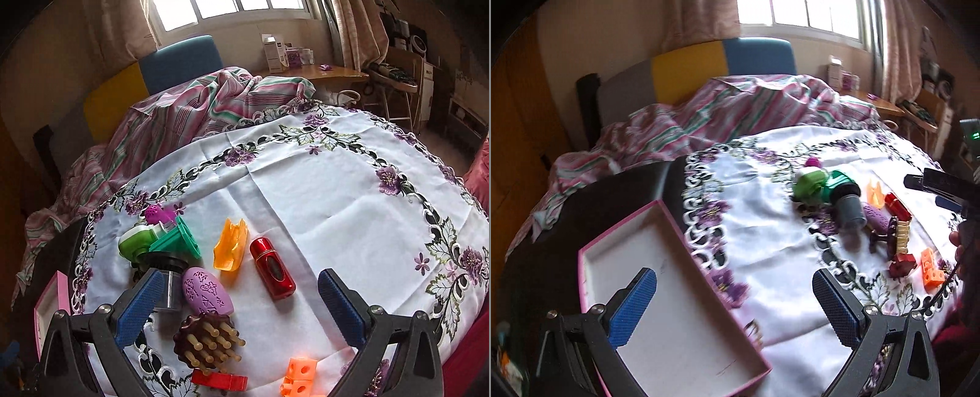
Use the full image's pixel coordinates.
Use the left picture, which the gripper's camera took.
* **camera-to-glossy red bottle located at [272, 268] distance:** 184 mm
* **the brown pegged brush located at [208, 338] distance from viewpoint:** 134 mm
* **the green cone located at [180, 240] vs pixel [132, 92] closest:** the green cone located at [180, 240]
